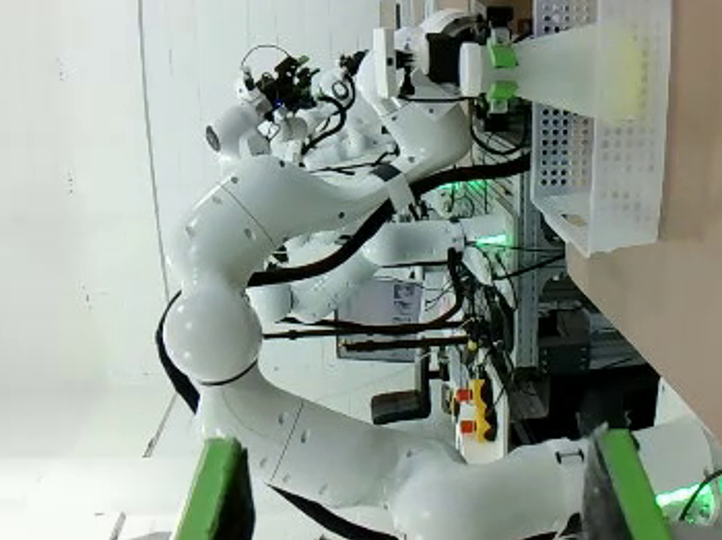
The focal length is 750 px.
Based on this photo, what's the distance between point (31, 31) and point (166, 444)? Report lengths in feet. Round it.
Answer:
8 ft
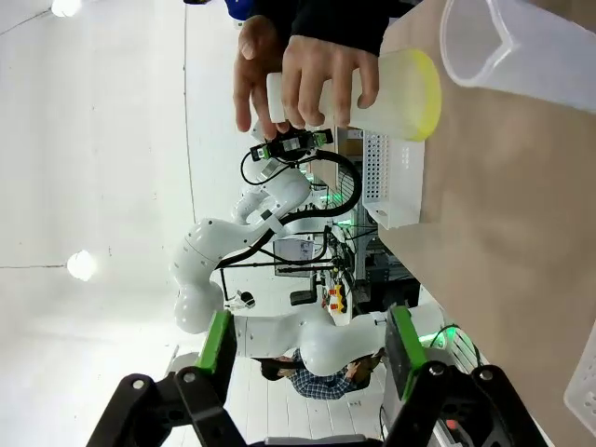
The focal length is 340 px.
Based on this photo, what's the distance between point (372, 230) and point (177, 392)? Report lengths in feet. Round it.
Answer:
6 ft
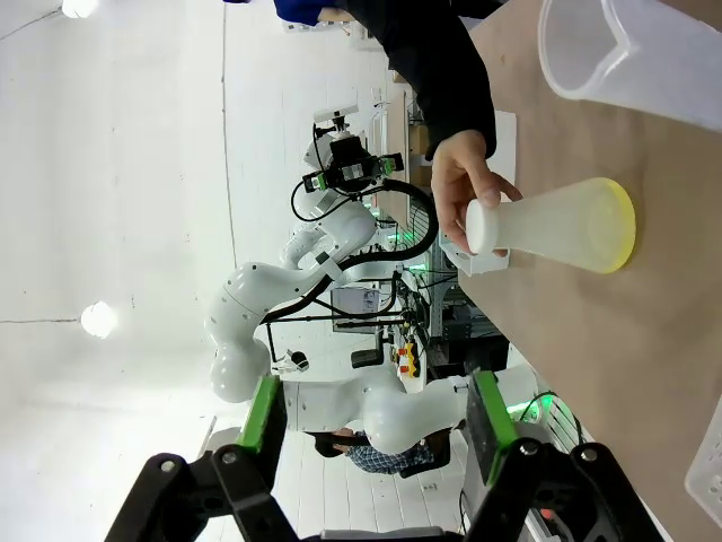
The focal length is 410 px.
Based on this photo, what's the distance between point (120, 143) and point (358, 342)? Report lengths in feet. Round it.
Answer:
11 ft
